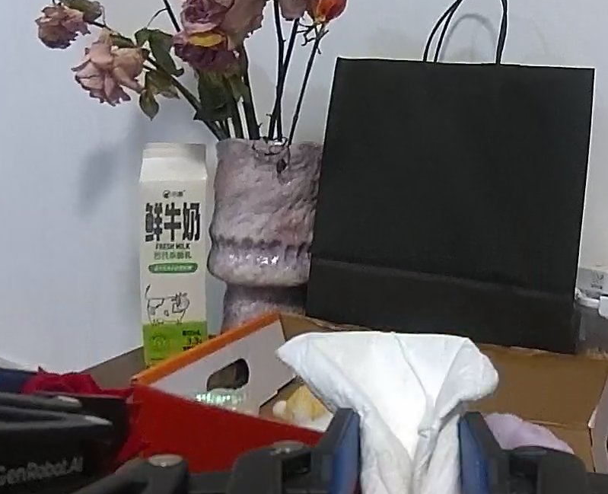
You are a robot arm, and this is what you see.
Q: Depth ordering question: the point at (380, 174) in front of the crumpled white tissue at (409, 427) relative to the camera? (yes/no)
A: No.
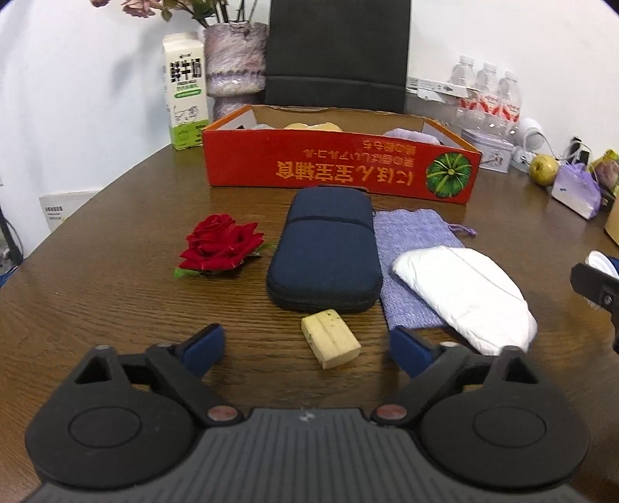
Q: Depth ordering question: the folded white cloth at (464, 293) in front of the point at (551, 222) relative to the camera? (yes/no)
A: Yes.
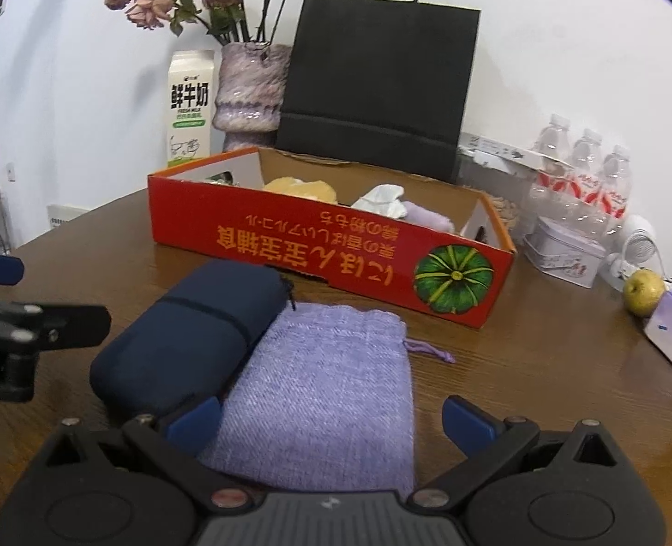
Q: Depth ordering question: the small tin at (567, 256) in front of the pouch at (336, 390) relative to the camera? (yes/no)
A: No.
